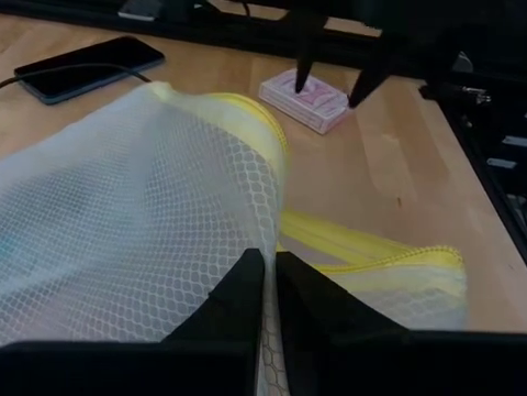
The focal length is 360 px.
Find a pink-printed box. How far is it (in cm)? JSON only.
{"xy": [317, 106], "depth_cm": 39.1}
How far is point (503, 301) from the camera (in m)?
0.269
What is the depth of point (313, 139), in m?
0.383
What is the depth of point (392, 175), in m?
0.356
